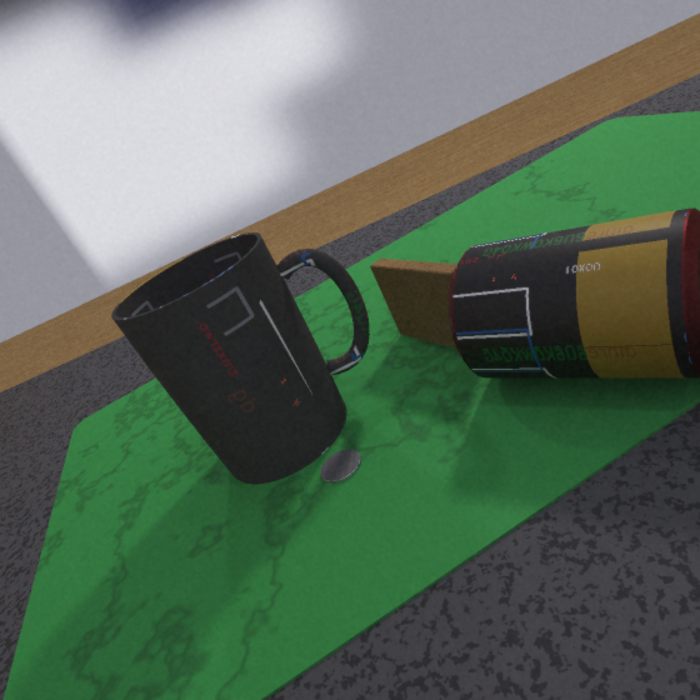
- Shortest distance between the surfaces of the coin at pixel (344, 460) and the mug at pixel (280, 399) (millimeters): 9
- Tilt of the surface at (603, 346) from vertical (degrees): 1
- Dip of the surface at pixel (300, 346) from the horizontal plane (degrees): 88
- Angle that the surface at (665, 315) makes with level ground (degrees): 71
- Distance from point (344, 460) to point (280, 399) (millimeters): 50
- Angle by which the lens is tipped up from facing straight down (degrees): 64
